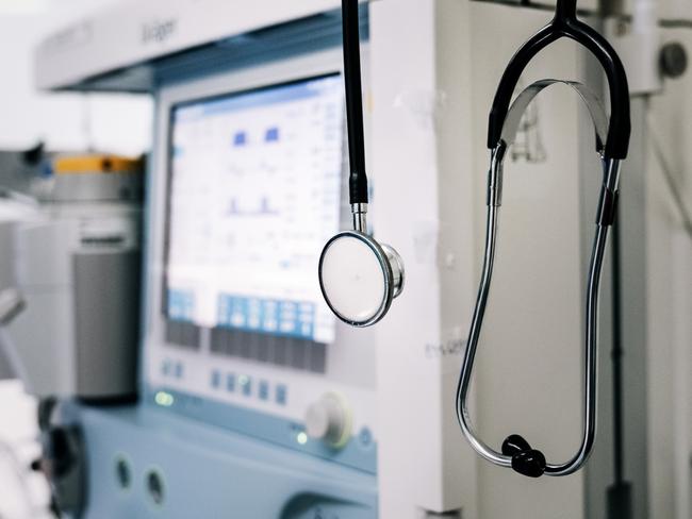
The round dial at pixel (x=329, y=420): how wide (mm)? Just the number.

34

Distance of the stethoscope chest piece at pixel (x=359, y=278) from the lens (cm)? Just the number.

69.2

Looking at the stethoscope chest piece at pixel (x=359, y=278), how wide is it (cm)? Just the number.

4.5

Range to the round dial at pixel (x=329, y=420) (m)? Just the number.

0.840

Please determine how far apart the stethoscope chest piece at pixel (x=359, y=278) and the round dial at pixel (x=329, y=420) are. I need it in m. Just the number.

0.176

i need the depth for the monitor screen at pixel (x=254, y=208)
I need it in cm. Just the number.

92.4

